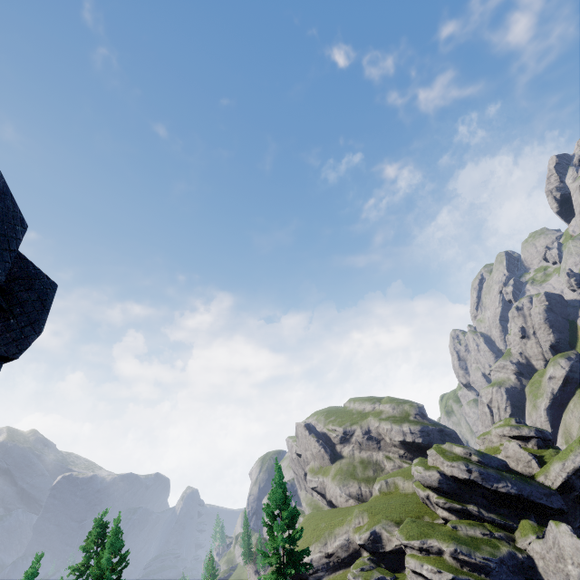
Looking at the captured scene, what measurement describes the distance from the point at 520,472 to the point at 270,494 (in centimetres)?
4367

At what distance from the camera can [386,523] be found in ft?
154

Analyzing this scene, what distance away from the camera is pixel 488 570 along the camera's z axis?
3509 cm

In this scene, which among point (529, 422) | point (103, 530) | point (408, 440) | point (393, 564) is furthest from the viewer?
point (529, 422)

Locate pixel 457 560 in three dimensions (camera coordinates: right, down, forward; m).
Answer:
(21.12, 34.16, 36.62)

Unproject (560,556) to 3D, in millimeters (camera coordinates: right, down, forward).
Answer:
(31541, 31118, 33812)

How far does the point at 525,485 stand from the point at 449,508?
35.9 feet

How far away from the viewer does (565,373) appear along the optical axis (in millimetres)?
72312

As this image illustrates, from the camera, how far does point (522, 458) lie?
46344 millimetres

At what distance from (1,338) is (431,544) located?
52.4 meters

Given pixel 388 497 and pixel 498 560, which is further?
pixel 388 497

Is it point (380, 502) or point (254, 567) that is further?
point (254, 567)

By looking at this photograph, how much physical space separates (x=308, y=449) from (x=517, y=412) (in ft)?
186

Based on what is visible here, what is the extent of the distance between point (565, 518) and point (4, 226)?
65.0m

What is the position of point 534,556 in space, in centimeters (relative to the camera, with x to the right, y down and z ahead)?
(3037, 3319, 3606)

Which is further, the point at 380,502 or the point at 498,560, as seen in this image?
the point at 380,502

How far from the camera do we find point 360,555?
47344 millimetres

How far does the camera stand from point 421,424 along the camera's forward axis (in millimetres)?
69125

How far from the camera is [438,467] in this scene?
46938 mm

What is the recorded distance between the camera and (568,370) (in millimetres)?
72625

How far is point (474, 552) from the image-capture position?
3650 centimetres

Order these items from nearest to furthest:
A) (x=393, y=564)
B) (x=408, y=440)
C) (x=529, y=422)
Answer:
(x=393, y=564) → (x=408, y=440) → (x=529, y=422)

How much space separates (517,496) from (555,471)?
720cm
